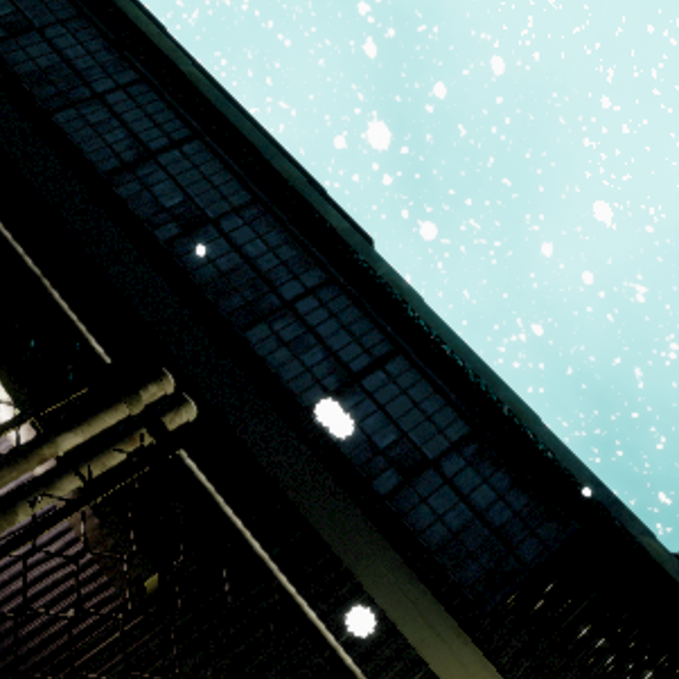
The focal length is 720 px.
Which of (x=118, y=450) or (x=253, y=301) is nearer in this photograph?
(x=118, y=450)

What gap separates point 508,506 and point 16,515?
6727 millimetres

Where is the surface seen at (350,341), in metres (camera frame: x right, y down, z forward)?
(0.11, 0.07, 8.23)

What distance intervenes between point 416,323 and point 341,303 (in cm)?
89

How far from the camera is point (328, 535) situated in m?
6.71

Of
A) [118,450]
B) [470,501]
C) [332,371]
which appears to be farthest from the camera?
[332,371]

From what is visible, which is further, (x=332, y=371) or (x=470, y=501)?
(x=332, y=371)

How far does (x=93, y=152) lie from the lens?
9.05 m

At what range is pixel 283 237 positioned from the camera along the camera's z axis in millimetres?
8888

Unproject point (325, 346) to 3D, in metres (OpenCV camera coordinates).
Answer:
(-0.17, 0.12, 8.12)

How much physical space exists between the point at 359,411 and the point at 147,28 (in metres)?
6.07

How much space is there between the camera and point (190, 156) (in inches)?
368

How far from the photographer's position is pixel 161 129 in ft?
31.2

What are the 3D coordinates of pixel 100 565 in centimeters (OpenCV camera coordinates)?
(-271, 256, 777)

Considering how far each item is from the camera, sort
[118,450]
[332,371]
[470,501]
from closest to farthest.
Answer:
[118,450]
[470,501]
[332,371]

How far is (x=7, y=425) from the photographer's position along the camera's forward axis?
4.59 ft

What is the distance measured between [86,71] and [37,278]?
9219mm

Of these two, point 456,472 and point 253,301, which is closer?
point 456,472

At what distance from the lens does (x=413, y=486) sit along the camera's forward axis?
7.36 meters

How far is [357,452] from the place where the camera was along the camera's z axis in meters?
7.45

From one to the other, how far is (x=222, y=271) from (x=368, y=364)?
2004 mm

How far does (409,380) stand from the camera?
809cm

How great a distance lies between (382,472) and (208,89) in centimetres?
550
